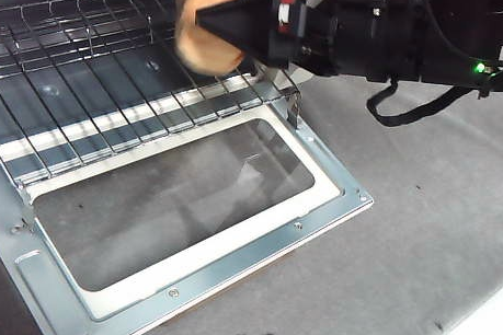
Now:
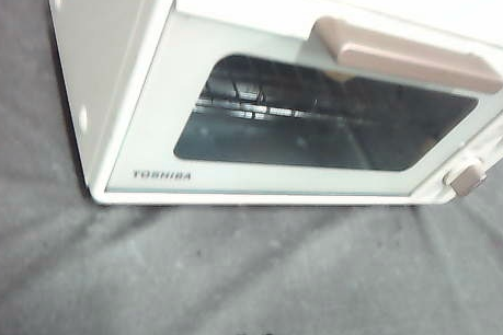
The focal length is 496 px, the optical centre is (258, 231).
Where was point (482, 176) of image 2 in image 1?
hidden
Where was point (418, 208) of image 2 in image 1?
[292, 89]
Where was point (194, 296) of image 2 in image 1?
[86, 245]
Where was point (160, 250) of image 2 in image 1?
[42, 215]
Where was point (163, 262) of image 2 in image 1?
[48, 225]
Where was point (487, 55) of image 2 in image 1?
out of view
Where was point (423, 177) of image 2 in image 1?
hidden
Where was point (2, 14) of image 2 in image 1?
out of view
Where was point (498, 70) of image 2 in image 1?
out of view
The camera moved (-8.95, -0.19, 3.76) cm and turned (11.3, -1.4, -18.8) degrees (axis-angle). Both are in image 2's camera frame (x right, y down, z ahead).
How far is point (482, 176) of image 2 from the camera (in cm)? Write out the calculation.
In image 1: hidden, so can't triangulate
Depth by eye ≈ 44.8 cm
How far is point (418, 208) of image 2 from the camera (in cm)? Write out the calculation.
In image 1: (292, 89)
Lens distortion: small
Without the rotation = (292, 89) rotated by (-11.3, 1.4, 18.8) degrees = (330, 208)
Parallax in x = 330 - 418 = -88 px
Pixels from centre = 330 - 258 = 72 px
Depth = (focal length × move right - pixels from centre × move ahead) / parallax = (496 × (-8.95) - 72 × 3.76) / (-88) = (-4439.2 - 270.72) / (-88) = -4709.92 / (-88) = 53.5 cm
